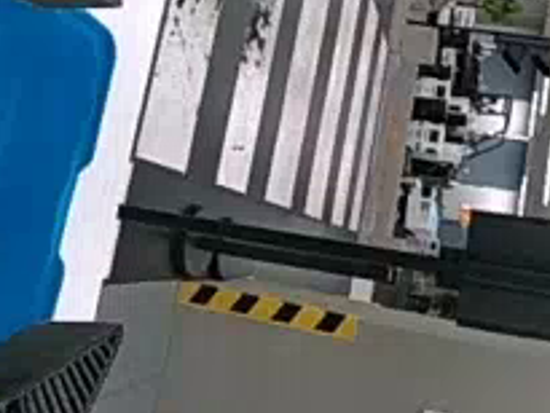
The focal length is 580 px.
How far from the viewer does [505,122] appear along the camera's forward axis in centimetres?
1023.1

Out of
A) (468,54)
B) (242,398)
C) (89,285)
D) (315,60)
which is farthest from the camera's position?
(468,54)

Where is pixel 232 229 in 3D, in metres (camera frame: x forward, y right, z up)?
(1.785, -0.124, -0.065)

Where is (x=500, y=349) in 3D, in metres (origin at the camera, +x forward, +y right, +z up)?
(2.215, 0.870, -0.553)

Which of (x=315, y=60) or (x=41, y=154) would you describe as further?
(x=315, y=60)

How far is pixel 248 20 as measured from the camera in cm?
278.0

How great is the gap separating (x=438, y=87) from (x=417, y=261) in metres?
8.291

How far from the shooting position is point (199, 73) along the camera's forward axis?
2444mm

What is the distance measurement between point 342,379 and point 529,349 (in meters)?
0.758

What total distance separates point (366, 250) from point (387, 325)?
2.613 ft

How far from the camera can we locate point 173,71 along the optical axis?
2.243 metres

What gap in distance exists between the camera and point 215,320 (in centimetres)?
254.3

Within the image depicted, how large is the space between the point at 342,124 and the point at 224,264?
7.878ft

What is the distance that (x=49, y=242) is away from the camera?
1.651ft

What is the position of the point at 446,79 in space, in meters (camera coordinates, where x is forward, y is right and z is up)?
(9.279, 2.841, 2.108)

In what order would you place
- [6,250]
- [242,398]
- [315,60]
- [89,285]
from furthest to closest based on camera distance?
[315,60] > [242,398] > [89,285] > [6,250]

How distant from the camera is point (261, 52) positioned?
9.907 ft

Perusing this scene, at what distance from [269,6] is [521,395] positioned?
218.0cm

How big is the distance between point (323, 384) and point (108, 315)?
2.887ft

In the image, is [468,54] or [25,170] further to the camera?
[468,54]

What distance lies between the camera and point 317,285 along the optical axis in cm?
512.6

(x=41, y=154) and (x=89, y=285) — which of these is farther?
(x=89, y=285)

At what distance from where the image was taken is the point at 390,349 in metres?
2.326
